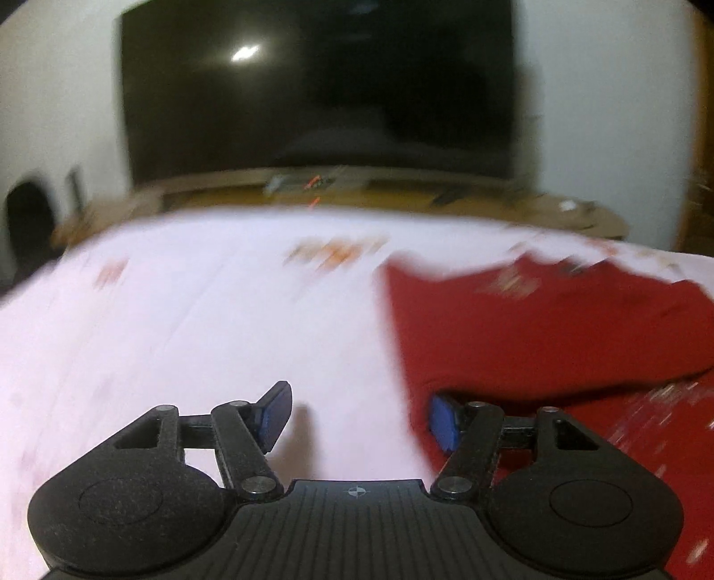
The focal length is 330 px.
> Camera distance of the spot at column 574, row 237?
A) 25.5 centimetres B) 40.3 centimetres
B
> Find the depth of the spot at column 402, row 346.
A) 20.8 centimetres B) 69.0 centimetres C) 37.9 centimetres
A
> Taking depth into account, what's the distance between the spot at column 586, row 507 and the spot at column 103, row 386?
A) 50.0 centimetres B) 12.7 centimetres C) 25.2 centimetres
C
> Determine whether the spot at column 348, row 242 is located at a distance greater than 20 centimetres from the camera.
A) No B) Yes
B
